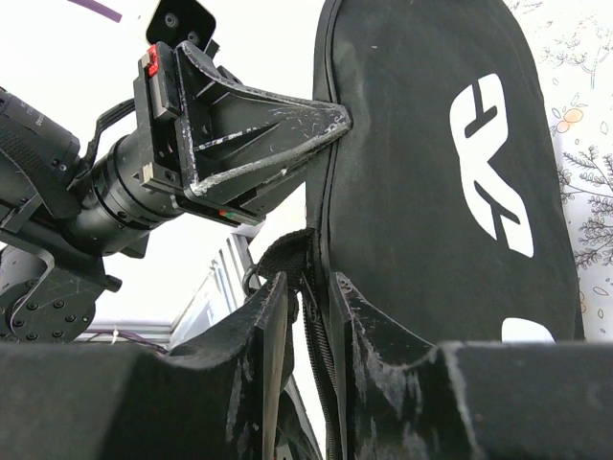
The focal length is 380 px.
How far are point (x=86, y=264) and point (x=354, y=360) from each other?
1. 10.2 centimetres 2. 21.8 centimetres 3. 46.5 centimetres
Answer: 2
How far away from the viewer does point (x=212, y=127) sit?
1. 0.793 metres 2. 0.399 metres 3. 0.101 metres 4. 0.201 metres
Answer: 4
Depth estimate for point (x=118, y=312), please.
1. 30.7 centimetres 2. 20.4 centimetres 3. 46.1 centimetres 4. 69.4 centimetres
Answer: 4
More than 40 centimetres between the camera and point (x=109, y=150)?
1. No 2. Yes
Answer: 1
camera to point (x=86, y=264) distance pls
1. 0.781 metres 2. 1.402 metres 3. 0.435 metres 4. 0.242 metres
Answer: 4
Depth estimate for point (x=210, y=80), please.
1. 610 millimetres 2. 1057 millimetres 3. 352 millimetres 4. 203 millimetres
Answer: 4
